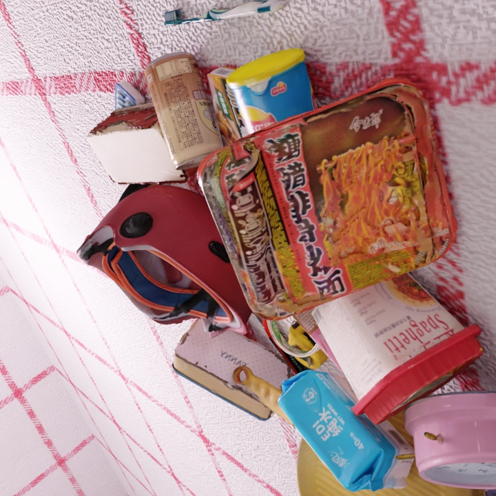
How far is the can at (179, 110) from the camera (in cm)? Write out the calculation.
Opposite edges: (164, 55), (197, 166)
Physical span ≈ 12.6 cm
Span in the image = √((197 − 164)² + (166 − 55)²) = 116 px
Focal length ≈ 630 px
Distance = focal length × physical span ÷ span in the image = 630 × 12.6 ÷ 116 = 68.4 cm
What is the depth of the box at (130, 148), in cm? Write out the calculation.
Opposite edges: (116, 110), (150, 183)
Physical span ≈ 10.1 cm
Span in the image = √((150 − 116)² + (183 − 110)²) = 81 px
Distance = focal length × physical span ÷ span in the image = 630 × 10.1 ÷ 81 = 78.6 cm
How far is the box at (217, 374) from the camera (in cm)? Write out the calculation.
Opposite edges: (183, 334), (279, 387)
Physical span ≈ 16.2 cm
Span in the image = √((279 − 183)² + (387 − 334)²) = 110 px
Distance = focal length × physical span ÷ span in the image = 630 × 16.2 ÷ 110 = 92.8 cm
